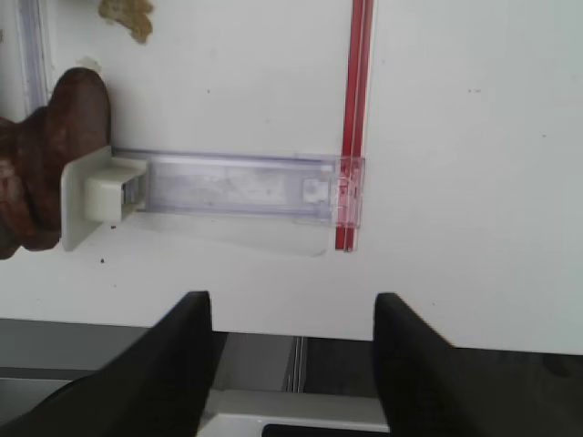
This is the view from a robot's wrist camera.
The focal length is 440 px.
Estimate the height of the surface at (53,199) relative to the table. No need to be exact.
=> 5 cm.
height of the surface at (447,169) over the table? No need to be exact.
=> 0 cm.
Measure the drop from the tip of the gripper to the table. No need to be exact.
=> 13 cm.
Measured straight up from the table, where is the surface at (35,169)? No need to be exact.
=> 5 cm.
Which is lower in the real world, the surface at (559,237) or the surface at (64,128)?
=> The surface at (559,237).
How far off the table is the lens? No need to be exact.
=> 23 cm.
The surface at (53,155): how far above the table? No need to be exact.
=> 6 cm.
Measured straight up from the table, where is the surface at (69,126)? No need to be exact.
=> 5 cm.
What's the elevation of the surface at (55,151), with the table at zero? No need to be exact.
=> 6 cm.
